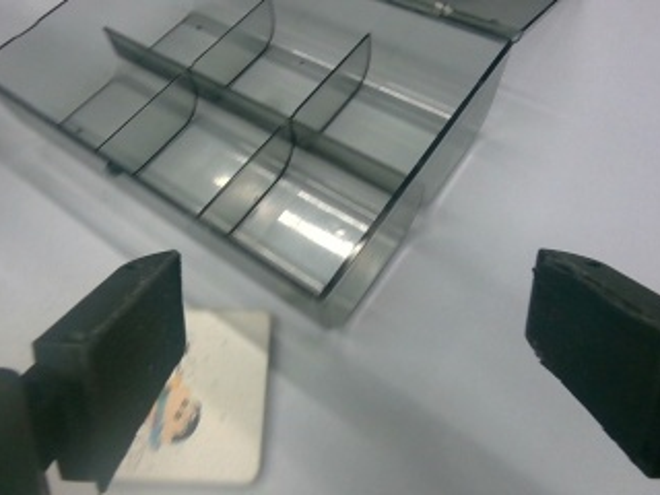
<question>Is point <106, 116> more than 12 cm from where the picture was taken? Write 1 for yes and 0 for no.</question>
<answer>1</answer>
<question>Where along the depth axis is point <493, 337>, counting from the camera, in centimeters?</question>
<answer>15.9 cm</answer>
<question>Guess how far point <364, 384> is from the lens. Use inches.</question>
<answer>6.1 in</answer>
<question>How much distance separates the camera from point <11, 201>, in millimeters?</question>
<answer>203 mm</answer>
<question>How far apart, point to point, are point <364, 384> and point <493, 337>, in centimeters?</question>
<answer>4.9 cm</answer>
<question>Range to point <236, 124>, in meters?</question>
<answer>0.212 m</answer>
